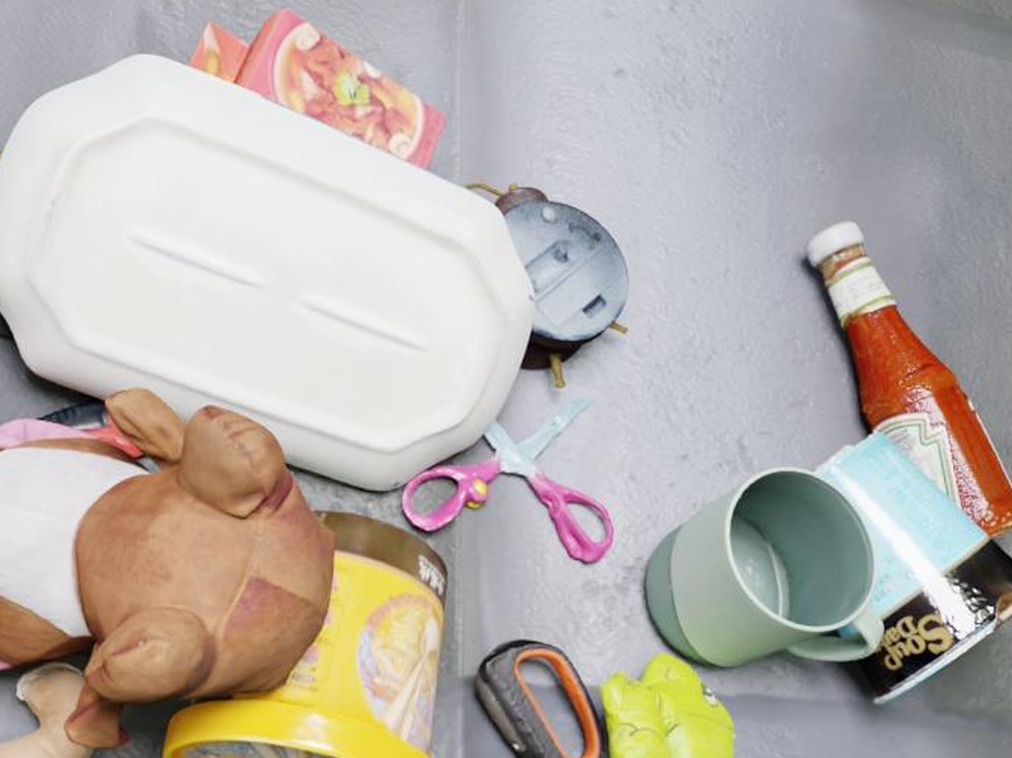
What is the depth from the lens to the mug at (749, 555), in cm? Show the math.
Edges: (645, 571), (876, 570)
Real span parallel to the image plane ≈ 11.9 cm
Span in the image = √((876 - 645)² + (571 - 570)²) = 231 px
Focal length ≈ 1380 px
Distance = focal length × real span / span in the image = 1380 × 11.9 / 231 = 71.1 cm
